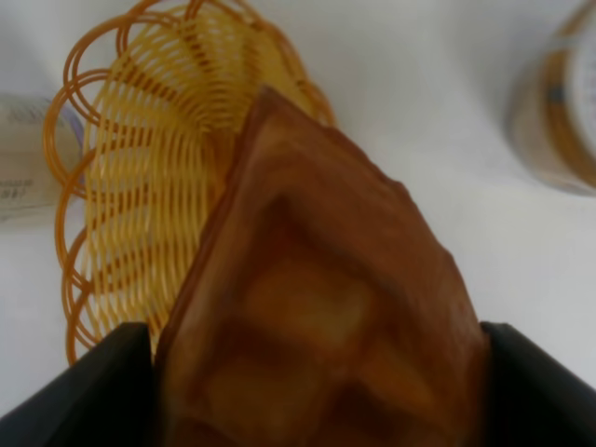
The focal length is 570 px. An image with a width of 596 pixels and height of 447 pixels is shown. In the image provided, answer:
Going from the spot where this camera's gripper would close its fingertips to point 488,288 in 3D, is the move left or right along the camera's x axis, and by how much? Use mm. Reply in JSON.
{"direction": "right", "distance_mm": 73}

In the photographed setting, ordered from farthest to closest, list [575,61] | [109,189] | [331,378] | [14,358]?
[14,358] → [109,189] → [575,61] → [331,378]

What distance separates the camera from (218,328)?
3.47 inches

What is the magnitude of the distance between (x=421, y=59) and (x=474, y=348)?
0.522 ft

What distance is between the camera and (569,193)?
0.216 metres

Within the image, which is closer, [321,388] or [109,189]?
[321,388]

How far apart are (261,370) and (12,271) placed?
0.231 meters

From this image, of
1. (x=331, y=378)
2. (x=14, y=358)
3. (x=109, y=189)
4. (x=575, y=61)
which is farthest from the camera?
(x=14, y=358)

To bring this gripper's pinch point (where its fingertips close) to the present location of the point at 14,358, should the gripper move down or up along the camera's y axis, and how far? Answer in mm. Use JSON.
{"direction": "down", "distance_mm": 35}

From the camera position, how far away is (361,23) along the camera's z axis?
0.234m

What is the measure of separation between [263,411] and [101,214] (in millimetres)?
154

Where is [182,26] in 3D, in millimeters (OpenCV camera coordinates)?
(-42, -71, 205)

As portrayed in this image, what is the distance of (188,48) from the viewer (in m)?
0.212

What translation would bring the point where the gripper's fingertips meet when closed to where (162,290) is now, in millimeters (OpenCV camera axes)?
(-59, -3, 115)

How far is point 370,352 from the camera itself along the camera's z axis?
0.289 feet

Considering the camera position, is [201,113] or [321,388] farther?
[201,113]

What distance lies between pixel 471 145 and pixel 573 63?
0.191 feet

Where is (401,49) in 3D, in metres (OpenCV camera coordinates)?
(0.041, -0.071, 0.232)

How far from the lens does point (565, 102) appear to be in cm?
17.6

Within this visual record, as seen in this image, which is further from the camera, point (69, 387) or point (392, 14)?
point (392, 14)

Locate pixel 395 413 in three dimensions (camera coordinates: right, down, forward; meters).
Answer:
(0.015, 0.029, 0.087)

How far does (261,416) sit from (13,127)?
173 mm

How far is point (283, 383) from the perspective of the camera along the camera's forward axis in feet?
0.287

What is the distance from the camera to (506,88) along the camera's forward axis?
224mm

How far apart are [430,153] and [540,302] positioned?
72 mm

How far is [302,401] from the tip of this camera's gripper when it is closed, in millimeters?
34

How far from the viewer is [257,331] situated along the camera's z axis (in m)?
0.088
